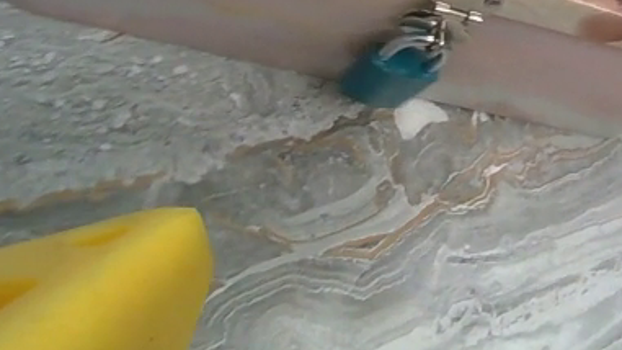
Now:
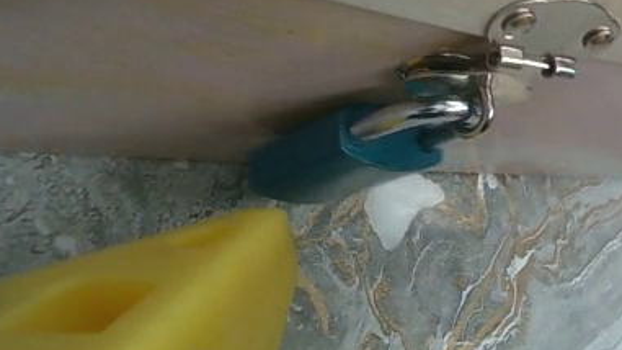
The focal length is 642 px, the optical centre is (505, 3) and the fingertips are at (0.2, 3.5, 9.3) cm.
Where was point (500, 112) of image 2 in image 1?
[453, 46]
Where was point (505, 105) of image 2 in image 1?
[455, 42]
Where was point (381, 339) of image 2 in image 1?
[392, 185]
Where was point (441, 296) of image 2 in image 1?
[435, 173]
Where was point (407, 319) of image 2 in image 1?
[410, 179]
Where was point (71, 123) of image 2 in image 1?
[241, 35]
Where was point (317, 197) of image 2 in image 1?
[365, 99]
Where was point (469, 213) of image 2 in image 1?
[463, 132]
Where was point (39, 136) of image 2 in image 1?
[228, 42]
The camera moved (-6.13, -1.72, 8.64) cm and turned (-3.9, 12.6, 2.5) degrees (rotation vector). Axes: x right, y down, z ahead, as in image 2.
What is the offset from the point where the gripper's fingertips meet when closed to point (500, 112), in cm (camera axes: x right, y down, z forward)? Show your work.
Same point in image 1: (453, 46)
Lens distortion: small
With the camera's turn undone = (453, 46) rotated by (3.9, -12.6, -2.5) degrees = (307, 8)
Parallax in x = 307 - 500 = -193 px
Pixels from centre = 307 - 505 = -198 px
Depth = (focal length * move right - pixels from centre * move ahead) / parallax = (642 * (-6.13) - (-198) * 8.64) / (-193) = (-3935.46 - (-1710.72)) / (-193) = -2224.74 / (-193) = 11.5 cm
Right of the camera = (x - centre x) * depth / focal length = (500 - 505) * 11.5 / 642 = -0.1 cm
Down from the camera = (y - centre y) * depth / focal length = (112 - 3) * 11.5 / 642 = 2.0 cm
Offset = (right, down, depth) - fingertips = (-0.1, 2.0, 11.5) - (0.2, 3.5, 9.3) = (-0.3, -1.5, 2.2) cm
Would the fingertips close on that exact spot? no
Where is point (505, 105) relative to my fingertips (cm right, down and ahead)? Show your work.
Same point in image 1: (455, 42)
Lens distortion: small
With the camera's turn undone = (455, 42) rotated by (3.9, -12.6, -2.5) degrees = (309, 4)
Parallax in x = 309 - 505 = -196 px
Pixels from centre = 309 - 505 = -196 px
Depth = (focal length * move right - pixels from centre * move ahead) / parallax = (642 * (-6.13) - (-196) * 8.64) / (-196) = (-3935.46 - (-1693.44)) / (-196) = -2242.02 / (-196) = 11.4 cm
Right of the camera = (x - centre x) * depth / focal length = (505 - 505) * 11.4 / 642 = 0.0 cm
Down from the camera = (y - centre y) * depth / focal length = (105 - 3) * 11.4 / 642 = 1.8 cm
Offset = (right, down, depth) - fingertips = (0.0, 1.8, 11.4) - (0.2, 3.5, 9.3) = (-0.2, -1.7, 2.1) cm
Would the fingertips close on that exact spot? no
